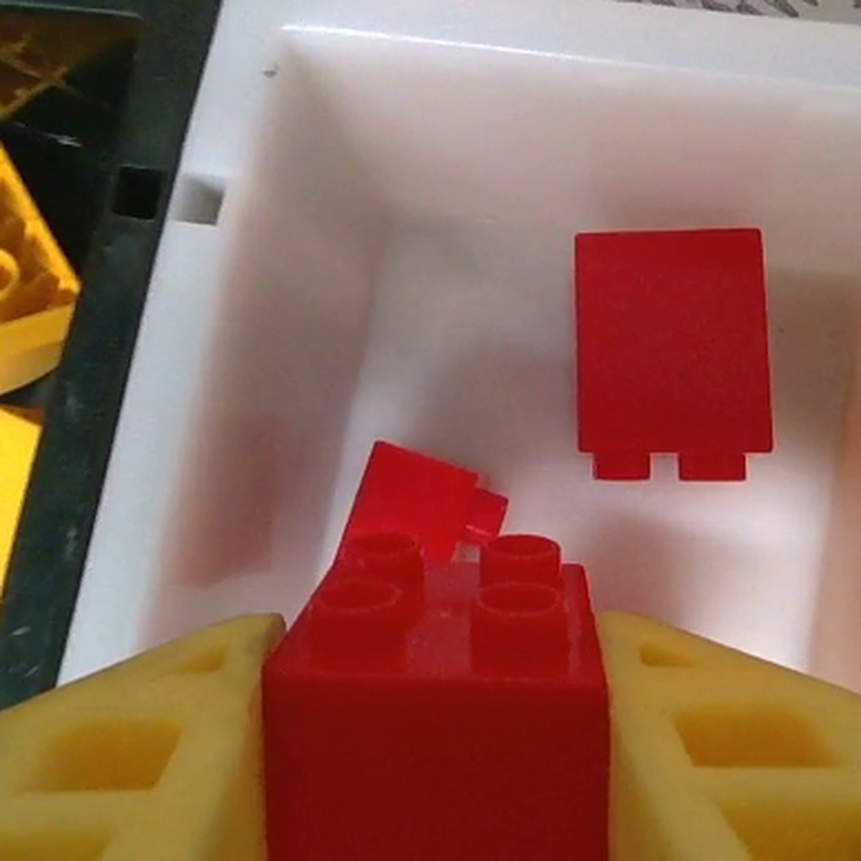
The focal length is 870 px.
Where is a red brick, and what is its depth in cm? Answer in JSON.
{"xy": [436, 686], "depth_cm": 7.2}
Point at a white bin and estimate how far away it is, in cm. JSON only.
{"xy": [635, 72], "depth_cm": 11.0}
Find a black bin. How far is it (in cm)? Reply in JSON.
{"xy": [87, 362], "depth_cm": 11.5}
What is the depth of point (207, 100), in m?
0.119
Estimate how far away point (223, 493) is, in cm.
12.4
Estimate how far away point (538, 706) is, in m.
0.072
